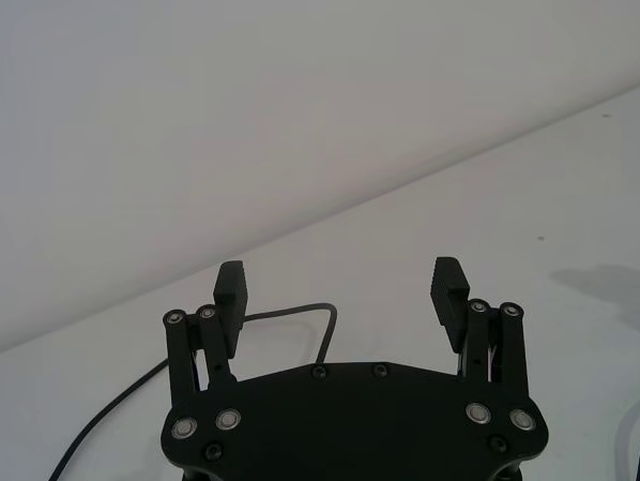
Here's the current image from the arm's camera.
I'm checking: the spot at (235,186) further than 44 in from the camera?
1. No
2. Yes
1.
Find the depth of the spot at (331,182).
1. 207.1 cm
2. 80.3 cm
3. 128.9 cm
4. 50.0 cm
4.
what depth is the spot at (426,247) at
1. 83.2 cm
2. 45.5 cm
2.
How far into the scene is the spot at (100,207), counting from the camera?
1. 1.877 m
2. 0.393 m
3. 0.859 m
2.
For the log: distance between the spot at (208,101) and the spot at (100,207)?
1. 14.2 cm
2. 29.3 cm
1.
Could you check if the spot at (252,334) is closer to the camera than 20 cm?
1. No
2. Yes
1.
